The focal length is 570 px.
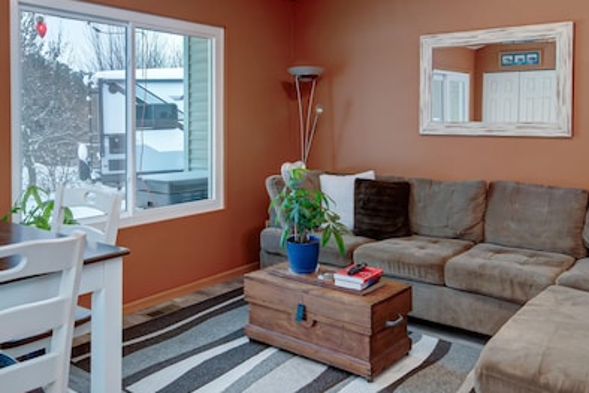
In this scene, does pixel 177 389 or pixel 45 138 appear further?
pixel 45 138

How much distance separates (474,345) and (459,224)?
0.91 meters

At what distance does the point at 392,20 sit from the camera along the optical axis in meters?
4.52

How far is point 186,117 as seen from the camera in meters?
4.29

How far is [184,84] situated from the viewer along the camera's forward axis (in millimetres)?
4258

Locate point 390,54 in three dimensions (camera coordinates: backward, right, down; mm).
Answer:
(-4573, 780, -1157)

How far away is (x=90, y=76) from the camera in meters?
3.55

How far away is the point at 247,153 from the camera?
4756 mm

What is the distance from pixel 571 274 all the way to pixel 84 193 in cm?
256

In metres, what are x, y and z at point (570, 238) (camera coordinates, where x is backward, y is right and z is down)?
(-3.66, 1.71, 0.25)

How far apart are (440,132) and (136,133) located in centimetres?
227

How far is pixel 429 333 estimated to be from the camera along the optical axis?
357 cm

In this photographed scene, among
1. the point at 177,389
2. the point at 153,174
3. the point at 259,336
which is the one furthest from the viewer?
the point at 153,174

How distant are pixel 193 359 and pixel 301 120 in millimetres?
2672

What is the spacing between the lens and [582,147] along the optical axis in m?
3.87

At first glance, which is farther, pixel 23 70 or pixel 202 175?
pixel 202 175

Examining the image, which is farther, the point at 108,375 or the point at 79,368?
the point at 79,368

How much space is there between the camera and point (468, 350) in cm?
333

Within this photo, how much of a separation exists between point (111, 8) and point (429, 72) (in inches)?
94.6

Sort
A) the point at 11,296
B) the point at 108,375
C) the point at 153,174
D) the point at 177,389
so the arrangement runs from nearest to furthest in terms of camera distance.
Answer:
1. the point at 11,296
2. the point at 108,375
3. the point at 177,389
4. the point at 153,174

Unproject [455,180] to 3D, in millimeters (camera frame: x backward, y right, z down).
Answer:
(-4392, 1218, -132)

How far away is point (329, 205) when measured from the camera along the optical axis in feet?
14.5

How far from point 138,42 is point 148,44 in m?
0.10
